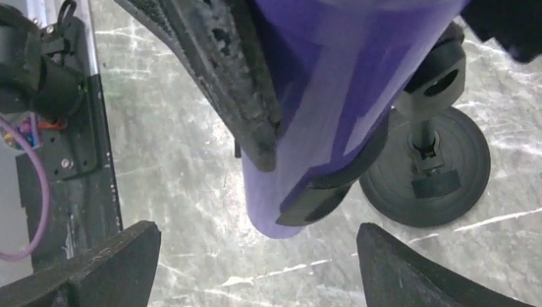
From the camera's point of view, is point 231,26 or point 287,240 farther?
point 287,240

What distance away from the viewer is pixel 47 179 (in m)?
0.489

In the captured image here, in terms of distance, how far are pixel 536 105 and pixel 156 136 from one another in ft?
1.254

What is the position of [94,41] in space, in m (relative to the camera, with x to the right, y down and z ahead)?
(-0.217, -0.136, 0.531)

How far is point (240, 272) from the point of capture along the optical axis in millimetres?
423

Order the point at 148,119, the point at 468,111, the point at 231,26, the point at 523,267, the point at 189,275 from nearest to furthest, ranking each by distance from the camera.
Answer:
the point at 231,26
the point at 523,267
the point at 468,111
the point at 189,275
the point at 148,119

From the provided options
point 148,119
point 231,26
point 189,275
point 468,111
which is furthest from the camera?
point 148,119

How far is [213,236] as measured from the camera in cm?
43.8

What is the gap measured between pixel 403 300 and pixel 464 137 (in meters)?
0.329

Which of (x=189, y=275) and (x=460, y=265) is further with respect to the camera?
(x=189, y=275)

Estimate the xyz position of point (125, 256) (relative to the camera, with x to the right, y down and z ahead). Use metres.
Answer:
(-0.040, 0.028, 0.116)

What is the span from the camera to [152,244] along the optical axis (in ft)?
0.471

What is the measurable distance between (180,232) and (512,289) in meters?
0.320

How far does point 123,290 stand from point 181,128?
0.371m

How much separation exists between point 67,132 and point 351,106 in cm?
49.3

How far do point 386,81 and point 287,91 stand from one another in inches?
0.65

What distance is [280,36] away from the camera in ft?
0.212

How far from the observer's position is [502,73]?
0.400 m

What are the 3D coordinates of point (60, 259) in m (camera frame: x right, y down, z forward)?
(-0.238, 0.119, 0.473)

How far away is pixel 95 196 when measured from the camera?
0.483 m

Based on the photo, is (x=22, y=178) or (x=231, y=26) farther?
(x=22, y=178)

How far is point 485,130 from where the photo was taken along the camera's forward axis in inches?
15.46

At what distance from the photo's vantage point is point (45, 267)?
0.475 metres
